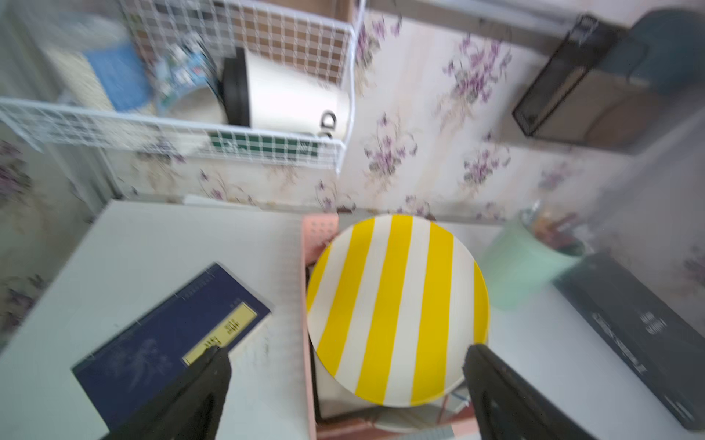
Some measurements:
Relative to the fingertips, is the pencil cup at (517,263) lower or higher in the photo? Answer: higher
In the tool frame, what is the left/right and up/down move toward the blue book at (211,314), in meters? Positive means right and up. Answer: (-0.192, -0.183)
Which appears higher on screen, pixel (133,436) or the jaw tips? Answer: the jaw tips
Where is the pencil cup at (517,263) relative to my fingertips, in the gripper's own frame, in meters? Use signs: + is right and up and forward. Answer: (0.274, -0.154, 0.262)
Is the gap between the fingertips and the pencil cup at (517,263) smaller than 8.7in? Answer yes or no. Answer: no
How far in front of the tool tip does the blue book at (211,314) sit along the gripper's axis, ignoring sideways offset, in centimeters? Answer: 19.1
